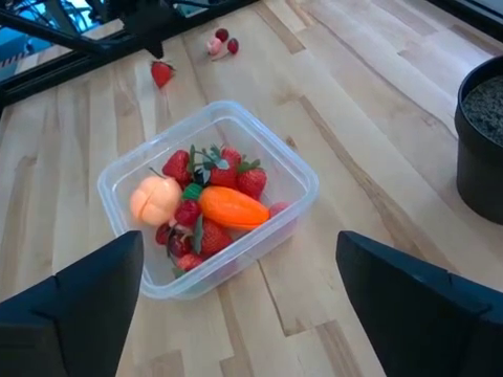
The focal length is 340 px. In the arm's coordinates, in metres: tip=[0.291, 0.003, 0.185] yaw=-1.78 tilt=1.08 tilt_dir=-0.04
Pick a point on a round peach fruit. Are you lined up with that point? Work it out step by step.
Round peach fruit: pixel (154, 197)
Going straight down, the gripper lands at: (309, 373)
Error right in the image: about -0.122 m
Error up in the image: about 0.156 m
Image right, in the arm's axes = (cos(yaw), sin(yaw)) = (cos(-1.78), sin(-1.78)) = (-0.208, -0.978)
Image up, in the arm's axes = (-sin(yaw), cos(yaw)) = (0.978, -0.208)
Move = error right * image right + error up * image up = -0.122 * (-0.208, -0.978) + 0.156 * (0.978, -0.208) = (0.178, 0.087) m
Goal = tip + move = (0.291, 0.003) + (0.178, 0.087) = (0.469, 0.090) m
Distance to move = sqrt(0.178^2 + 0.087^2) = 0.198 m
Lined up (within 0.02 m)? 0.198 >= 0.02, so no
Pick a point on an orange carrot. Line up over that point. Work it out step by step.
Orange carrot: pixel (233, 205)
Going straight down, the gripper lands at: (309, 373)
Error right in the image: about -0.044 m
Error up in the image: about 0.136 m
Image right, in the arm's axes = (cos(yaw), sin(yaw)) = (cos(-1.78), sin(-1.78)) = (-0.208, -0.978)
Image up, in the arm's axes = (-sin(yaw), cos(yaw)) = (0.978, -0.208)
Move = error right * image right + error up * image up = -0.044 * (-0.208, -0.978) + 0.136 * (0.978, -0.208) = (0.142, 0.015) m
Goal = tip + move = (0.291, 0.003) + (0.142, 0.015) = (0.433, 0.018) m
Distance to move = sqrt(0.142^2 + 0.015^2) = 0.143 m
Lined up to begin with (within 0.02 m)? 0.143 >= 0.02, so no
